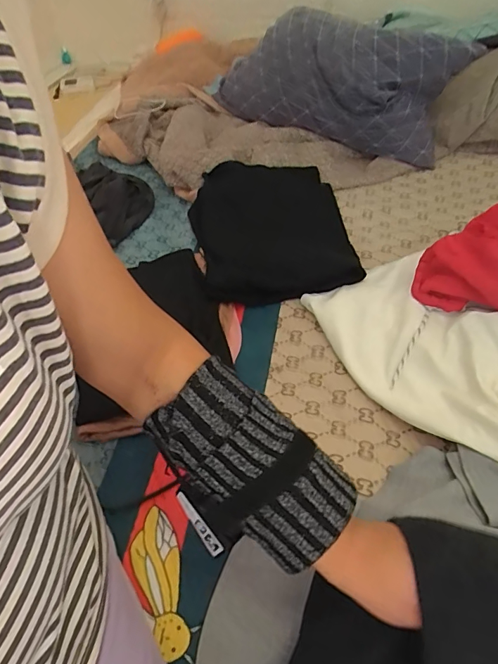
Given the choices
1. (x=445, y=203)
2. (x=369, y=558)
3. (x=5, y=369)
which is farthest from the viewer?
(x=445, y=203)

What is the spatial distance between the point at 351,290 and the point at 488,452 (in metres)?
0.303

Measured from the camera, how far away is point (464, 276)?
0.614m

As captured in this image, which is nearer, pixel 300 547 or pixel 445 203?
pixel 300 547

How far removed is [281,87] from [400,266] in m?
0.612

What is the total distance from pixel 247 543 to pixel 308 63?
3.451 ft

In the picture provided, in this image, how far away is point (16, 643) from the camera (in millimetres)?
256

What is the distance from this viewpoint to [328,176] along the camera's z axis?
0.959 m

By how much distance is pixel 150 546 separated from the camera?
49.6 cm

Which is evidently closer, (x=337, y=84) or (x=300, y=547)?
(x=300, y=547)

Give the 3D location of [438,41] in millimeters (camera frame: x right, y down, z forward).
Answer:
(367, -561, 821)

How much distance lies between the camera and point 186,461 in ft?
1.140

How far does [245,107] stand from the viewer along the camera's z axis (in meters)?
1.153

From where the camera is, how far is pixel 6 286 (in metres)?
0.220

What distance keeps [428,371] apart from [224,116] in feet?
3.009

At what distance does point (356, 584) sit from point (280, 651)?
16.6 centimetres

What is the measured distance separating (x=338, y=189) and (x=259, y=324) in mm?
415

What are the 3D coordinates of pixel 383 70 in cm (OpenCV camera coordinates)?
(28.9, -55.9, 91.1)

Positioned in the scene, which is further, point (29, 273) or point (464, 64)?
point (464, 64)

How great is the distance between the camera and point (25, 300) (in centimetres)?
22.9

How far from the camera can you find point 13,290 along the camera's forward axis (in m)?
0.223

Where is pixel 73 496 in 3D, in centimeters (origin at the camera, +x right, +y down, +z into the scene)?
(-13.5, 12.7, 33.8)

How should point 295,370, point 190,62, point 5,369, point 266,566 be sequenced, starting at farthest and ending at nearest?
point 190,62 → point 295,370 → point 266,566 → point 5,369
